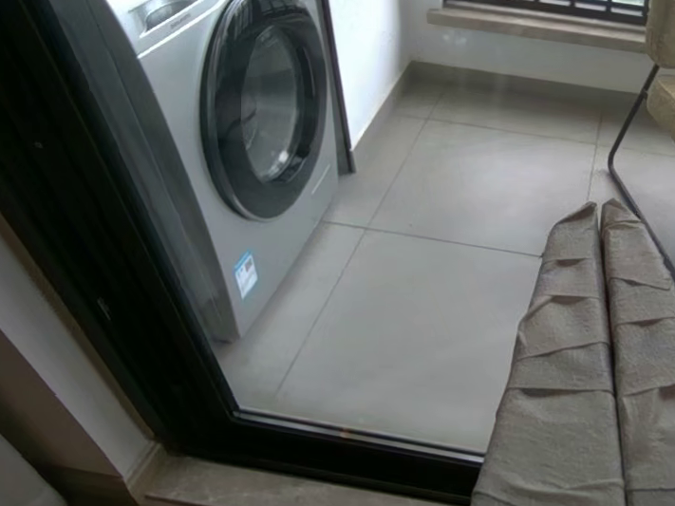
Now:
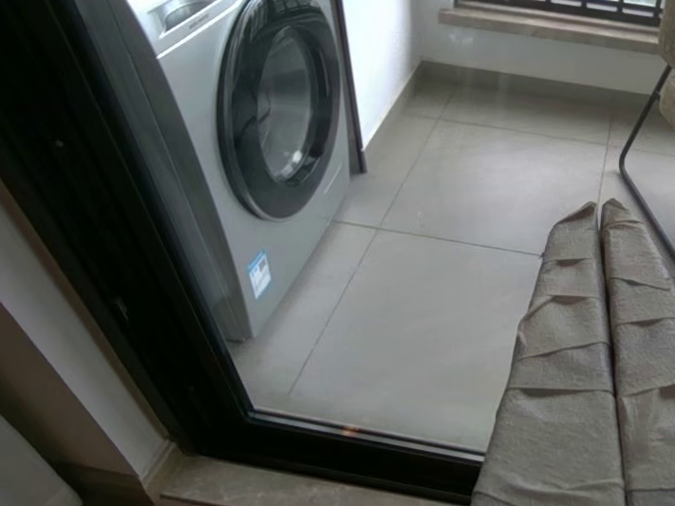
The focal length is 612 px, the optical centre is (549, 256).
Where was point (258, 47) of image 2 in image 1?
[242, 47]
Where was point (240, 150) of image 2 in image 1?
[225, 150]
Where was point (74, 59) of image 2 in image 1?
[50, 59]
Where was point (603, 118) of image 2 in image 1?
[592, 117]
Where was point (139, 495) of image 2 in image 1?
[123, 496]
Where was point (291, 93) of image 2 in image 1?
[277, 93]
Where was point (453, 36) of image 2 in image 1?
[446, 36]
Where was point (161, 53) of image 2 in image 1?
[142, 53]
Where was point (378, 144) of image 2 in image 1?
[367, 144]
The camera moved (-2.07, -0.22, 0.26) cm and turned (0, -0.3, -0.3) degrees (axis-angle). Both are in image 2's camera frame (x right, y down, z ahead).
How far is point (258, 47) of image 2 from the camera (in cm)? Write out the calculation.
In image 1: (242, 47)
Lens distortion: small
Corrected for the turn = (242, 47) rotated by (0, 0.3, 0.3) degrees = (247, 46)
Shift in x = 247 − 258 = -11 px
Pixels from centre = 247 − 549 = -302 px
Depth = (focal length × move right − pixels from centre × move ahead) / shift = (612 × (-2.07) − (-302) × 0.26) / (-11) = (-1266.84 − (-78.52)) / (-11) = -1188.32 / (-11) = 108.0 cm
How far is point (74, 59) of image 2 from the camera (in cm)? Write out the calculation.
In image 1: (50, 59)
Lens distortion: too large to triangulate
Depth ≈ 65.0 cm
